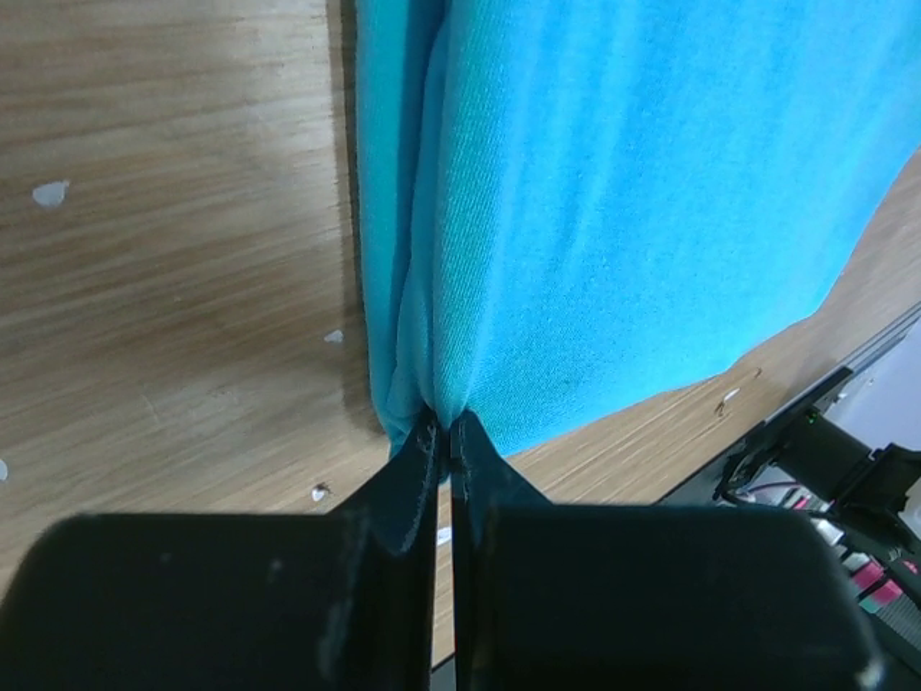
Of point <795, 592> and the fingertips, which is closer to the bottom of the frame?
point <795, 592>
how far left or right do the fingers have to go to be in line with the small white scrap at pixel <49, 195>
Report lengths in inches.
left 2.2 in
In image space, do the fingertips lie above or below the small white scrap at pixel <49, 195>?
below
